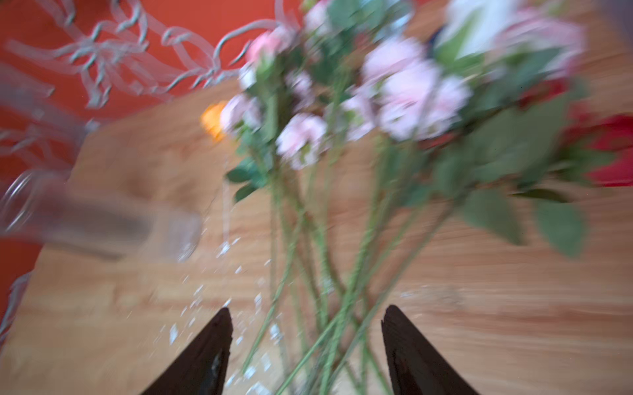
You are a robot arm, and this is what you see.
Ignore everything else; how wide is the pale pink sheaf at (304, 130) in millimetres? It's about 59 millimeters across.
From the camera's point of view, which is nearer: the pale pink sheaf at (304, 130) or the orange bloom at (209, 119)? The pale pink sheaf is closest.
